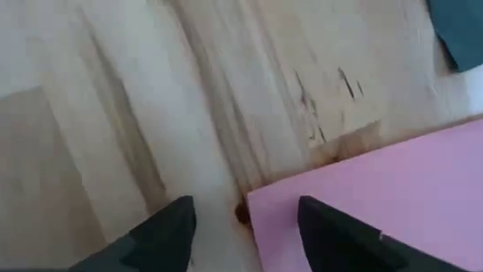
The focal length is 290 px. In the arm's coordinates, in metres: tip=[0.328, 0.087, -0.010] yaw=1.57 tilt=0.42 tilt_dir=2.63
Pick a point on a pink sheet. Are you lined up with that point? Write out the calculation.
Pink sheet: at (423, 187)
Where the gripper would land: (248, 209)
Offset right in the image ≈ 0.083 m
Offset up in the image ≈ 0.007 m
Image right, in the arm's axes = (cos(yaw), sin(yaw)) = (cos(1.57), sin(1.57)) = (0.001, 1.000)
Image up, in the arm's axes = (-sin(yaw), cos(yaw)) = (-1.000, 0.001)
Move = offset right * image right + offset up * image up = 0.083 * (0.001, 1.000) + 0.007 * (-1.000, 0.001) = (-0.007, 0.083) m
Target = tip + move = (0.328, 0.087) + (-0.007, 0.083) = (0.321, 0.170) m
Distance to move = sqrt((-0.007)^2 + 0.083^2) = 0.083 m
Lined up (within 0.02 m)? 0.083 >= 0.02, so no
